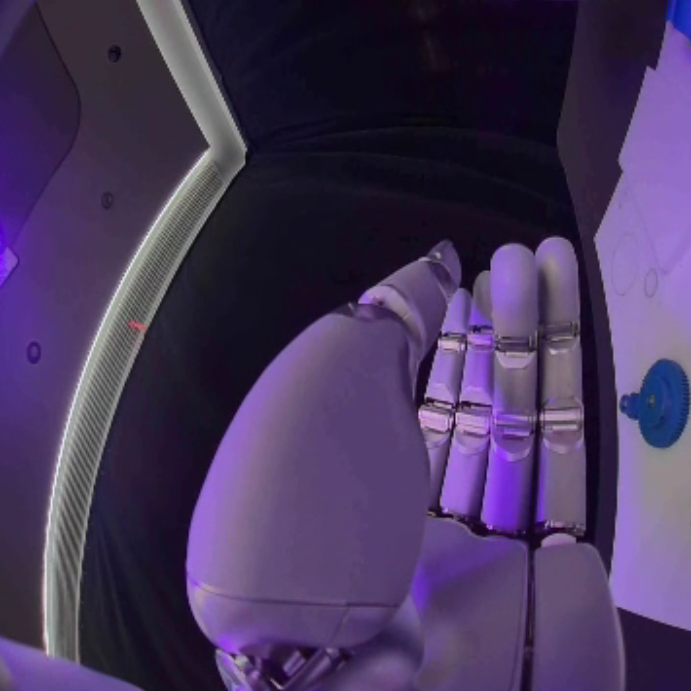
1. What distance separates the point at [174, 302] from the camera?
It's about 116.5 cm away.
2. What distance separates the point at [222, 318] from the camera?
It's about 91.1 cm away.
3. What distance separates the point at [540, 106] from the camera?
It's about 53.7 cm away.
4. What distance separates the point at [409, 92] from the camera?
It's about 78.4 cm away.
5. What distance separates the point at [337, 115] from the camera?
It's about 102.8 cm away.
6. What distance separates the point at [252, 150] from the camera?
It's about 149.9 cm away.
